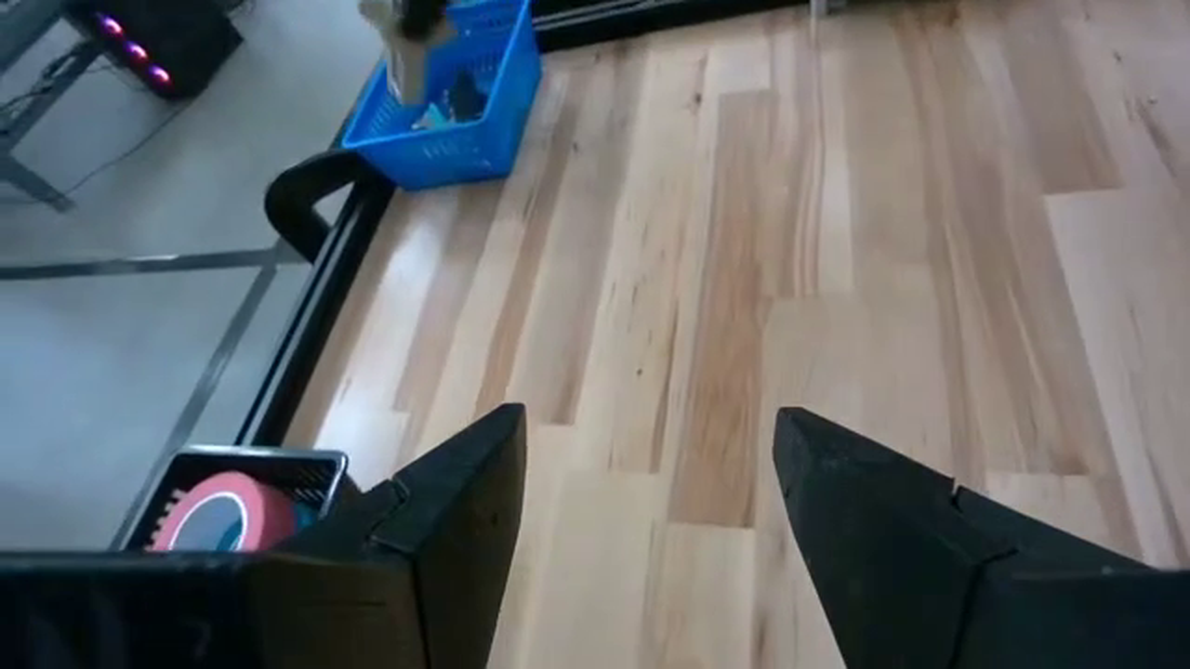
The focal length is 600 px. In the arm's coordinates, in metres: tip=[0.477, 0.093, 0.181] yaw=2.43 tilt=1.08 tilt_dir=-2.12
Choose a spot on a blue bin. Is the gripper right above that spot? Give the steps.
Blue bin: pixel (452, 97)
Spot straight below the gripper: (755, 654)
Offset right in the picture ~ -0.148 m
Offset up in the picture ~ 0.360 m
Picture right, in the arm's axes = (cos(yaw), sin(yaw)) = (cos(2.43), sin(2.43)) = (-0.757, 0.653)
Picture up, in the arm's axes = (-sin(yaw), cos(yaw)) = (-0.653, -0.757)
Move = offset right * picture right + offset up * picture up = -0.148 * (-0.757, 0.653) + 0.360 * (-0.653, -0.757) = (-0.123, -0.369) m
Target = tip + move = (0.477, 0.093) + (-0.123, -0.369) = (0.354, -0.276) m
Length of the move = sqrt((-0.123)**2 + (-0.369)**2) = 0.389 m
Lined up (within 0.02 m)? 0.389 >= 0.02, so no
